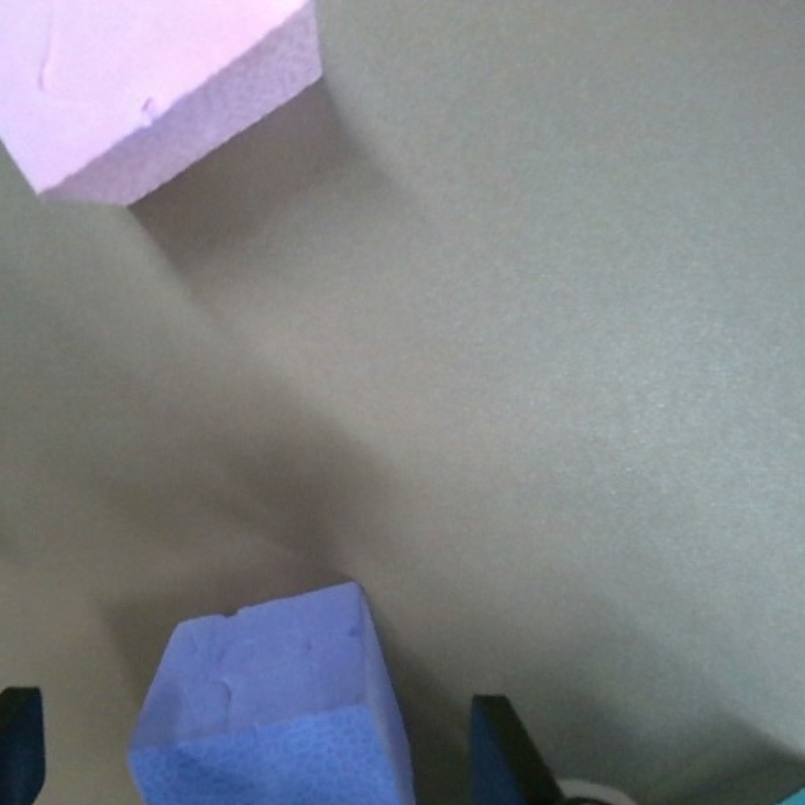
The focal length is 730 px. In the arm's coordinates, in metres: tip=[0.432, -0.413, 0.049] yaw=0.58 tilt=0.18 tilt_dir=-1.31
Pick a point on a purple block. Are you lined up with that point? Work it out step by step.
Purple block: pixel (270, 753)
Where the gripper would land: (258, 731)
Gap right in the image ~ 0.004 m
Gap up in the image ~ -0.004 m
Image right, in the arm's axes = (cos(yaw), sin(yaw)) = (cos(0.58), sin(0.58)) = (0.836, 0.548)
Image up, in the arm's axes = (-sin(yaw), cos(yaw)) = (-0.548, 0.836)
Move = gap right * image right + gap up * image up = 0.004 * (0.836, 0.548) + (-0.004) * (-0.548, 0.836) = (0.006, -0.001) m
Goal = tip + move = (0.432, -0.413) + (0.006, -0.001) = (0.438, -0.414) m
Length of the move = sqrt(0.006**2 + (-0.001)**2) = 0.006 m
Lined up (within 0.02 m)? 0.006 < 0.02, so yes
